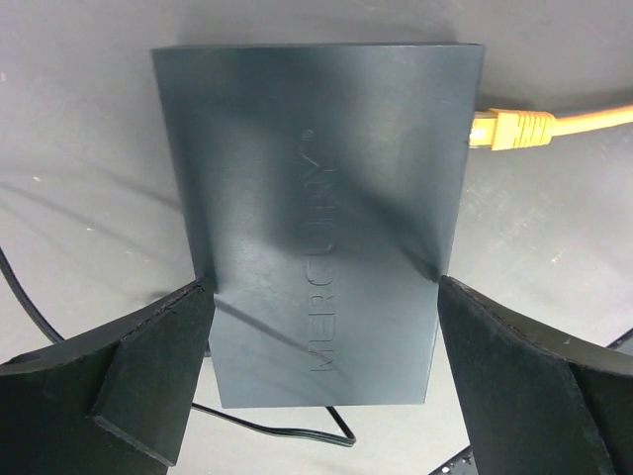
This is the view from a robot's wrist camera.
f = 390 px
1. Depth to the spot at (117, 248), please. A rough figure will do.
About 17 centimeters from the camera.
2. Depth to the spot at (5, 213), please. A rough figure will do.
About 17 centimeters from the camera.
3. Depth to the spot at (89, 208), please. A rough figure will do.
About 16 centimeters from the camera.
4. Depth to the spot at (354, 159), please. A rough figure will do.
About 13 centimeters from the camera.
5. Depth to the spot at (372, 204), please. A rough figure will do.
About 14 centimeters from the camera.
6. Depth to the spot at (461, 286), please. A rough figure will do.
About 13 centimeters from the camera.
